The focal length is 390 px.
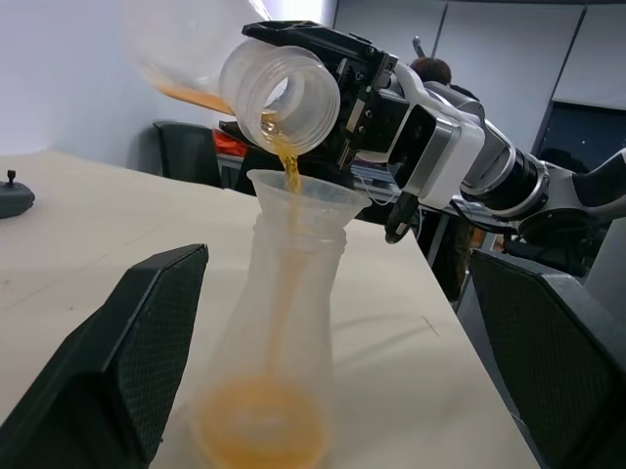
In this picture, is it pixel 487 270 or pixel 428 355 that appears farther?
pixel 428 355

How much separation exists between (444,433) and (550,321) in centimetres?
23.8

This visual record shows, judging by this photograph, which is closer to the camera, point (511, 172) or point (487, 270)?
point (487, 270)

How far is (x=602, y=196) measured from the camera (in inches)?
12.61

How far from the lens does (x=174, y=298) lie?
0.251 feet

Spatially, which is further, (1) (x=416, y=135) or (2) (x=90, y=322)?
(1) (x=416, y=135)

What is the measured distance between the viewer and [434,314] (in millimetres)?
463

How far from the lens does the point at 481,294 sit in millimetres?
94

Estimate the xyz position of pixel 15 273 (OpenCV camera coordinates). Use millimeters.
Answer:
(-266, 32, 348)

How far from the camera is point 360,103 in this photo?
0.202m

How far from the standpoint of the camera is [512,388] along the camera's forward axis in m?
0.078

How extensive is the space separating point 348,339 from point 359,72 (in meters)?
0.241

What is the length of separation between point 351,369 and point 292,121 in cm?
20.8

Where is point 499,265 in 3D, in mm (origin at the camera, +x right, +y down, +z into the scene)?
(43, 6, 87)

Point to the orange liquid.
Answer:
[286, 166]

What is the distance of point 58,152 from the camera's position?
83.5 centimetres

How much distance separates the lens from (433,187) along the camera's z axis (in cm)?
21.6

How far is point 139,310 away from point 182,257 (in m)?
0.022

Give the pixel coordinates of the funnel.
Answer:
(305, 198)
